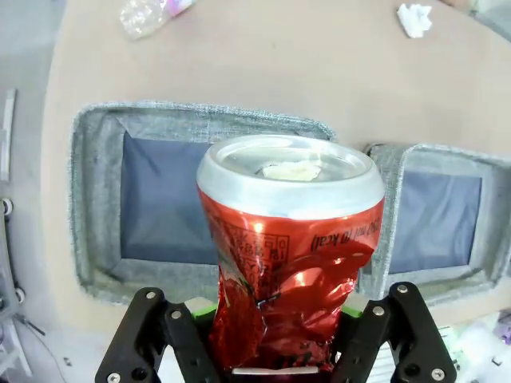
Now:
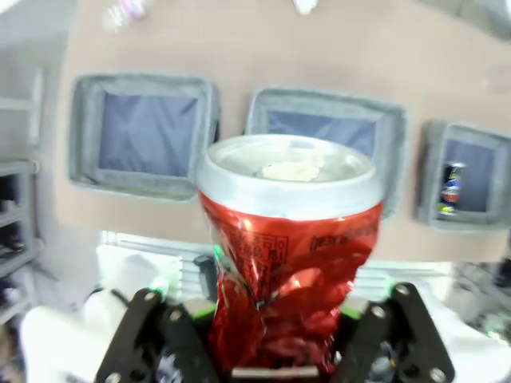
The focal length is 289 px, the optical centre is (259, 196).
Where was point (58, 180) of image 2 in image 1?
[54, 269]
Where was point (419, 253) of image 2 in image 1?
[496, 303]
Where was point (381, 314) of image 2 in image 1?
on the gripper
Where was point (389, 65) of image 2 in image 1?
[488, 107]
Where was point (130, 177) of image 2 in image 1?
[179, 270]
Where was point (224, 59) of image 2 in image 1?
[323, 89]
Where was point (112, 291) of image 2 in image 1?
out of view
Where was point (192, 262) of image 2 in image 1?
hidden
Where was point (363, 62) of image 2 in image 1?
[469, 104]
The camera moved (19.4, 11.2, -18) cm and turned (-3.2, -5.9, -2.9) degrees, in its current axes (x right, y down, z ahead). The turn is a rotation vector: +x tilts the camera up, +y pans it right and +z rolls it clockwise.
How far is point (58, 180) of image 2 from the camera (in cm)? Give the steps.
Match in image 1: (54, 269)
Lens distortion: too large to triangulate
Depth ~ 56.2 cm
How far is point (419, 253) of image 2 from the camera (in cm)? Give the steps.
Match in image 1: (496, 303)
Lens distortion: too large to triangulate
Depth ~ 59.7 cm
